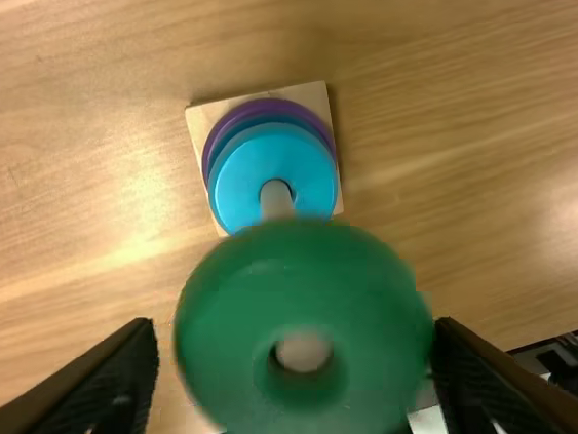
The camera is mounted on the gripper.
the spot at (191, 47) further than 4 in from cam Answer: yes
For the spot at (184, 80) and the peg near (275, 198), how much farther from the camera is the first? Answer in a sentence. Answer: The spot at (184, 80) is farther from the camera than the peg near (275, 198) by 2.8 in.
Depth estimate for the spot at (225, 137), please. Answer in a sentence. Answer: The camera is separated from the spot at (225, 137) by 7.9 in.
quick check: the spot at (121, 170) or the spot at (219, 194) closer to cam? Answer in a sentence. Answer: In this photo, of the spot at (121, 170) and the spot at (219, 194), the one closer to the camera is the spot at (219, 194).
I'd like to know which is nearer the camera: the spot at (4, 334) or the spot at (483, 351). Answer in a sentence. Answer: Between the spot at (4, 334) and the spot at (483, 351), the lens is nearest to the spot at (483, 351).
